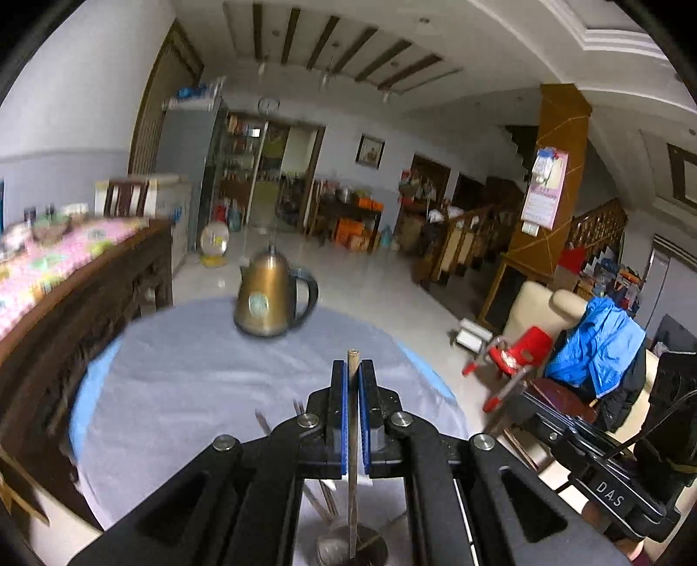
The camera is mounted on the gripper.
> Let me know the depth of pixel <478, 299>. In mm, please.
The camera is 2713 millimetres from pixel <478, 299>.
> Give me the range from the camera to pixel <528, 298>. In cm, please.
Maybe 165 centimetres.
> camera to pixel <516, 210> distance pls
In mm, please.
Estimated at 3288 millimetres.
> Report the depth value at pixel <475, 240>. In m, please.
I'd say 3.33 metres.
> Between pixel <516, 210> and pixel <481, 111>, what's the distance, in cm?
Roughly 175 centimetres in a straight line.
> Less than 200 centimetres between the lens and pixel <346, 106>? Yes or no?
No
